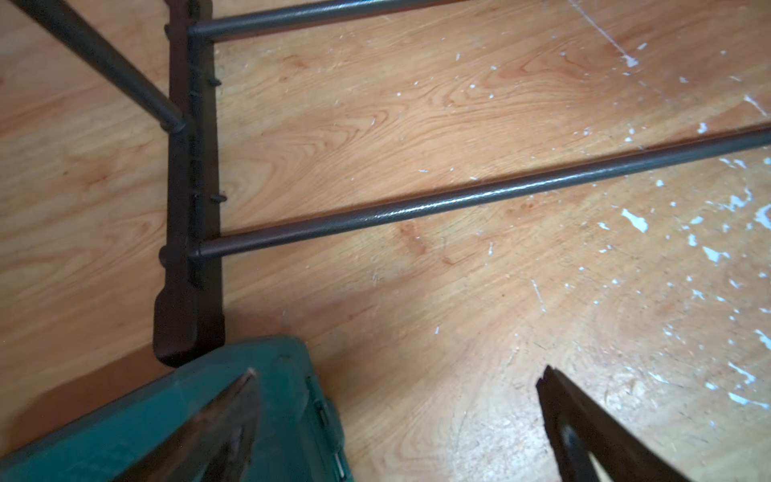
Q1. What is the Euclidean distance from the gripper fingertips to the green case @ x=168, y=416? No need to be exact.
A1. Something like 11 cm.

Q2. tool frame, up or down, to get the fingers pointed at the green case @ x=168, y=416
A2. Go down.

